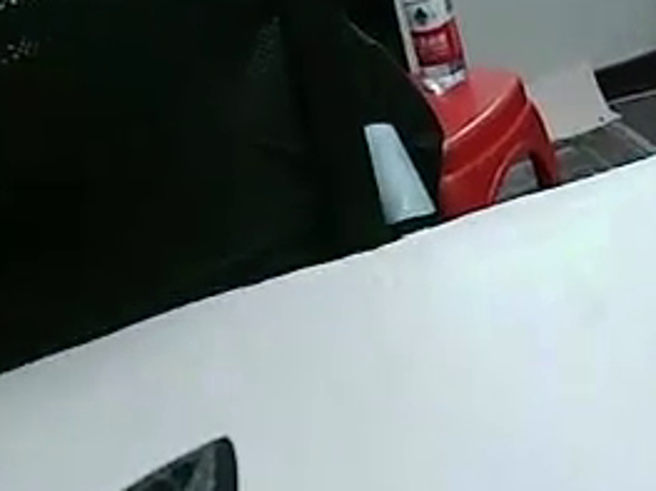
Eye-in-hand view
### Determine the distance from the spot at (505, 140) to the spot at (228, 18).
Options: 33.5 inches | 60.9 inches | 110.4 inches
33.5 inches

### Depth difference? the spot at (118, 173) vs. the spot at (510, 307).
Options: 23.3 inches | 12.3 inches | 3.5 inches | 6.5 inches
6.5 inches

### How far are the spot at (118, 173) and the spot at (510, 307) from each other?
Options: 9.9 inches | 17.9 inches
9.9 inches

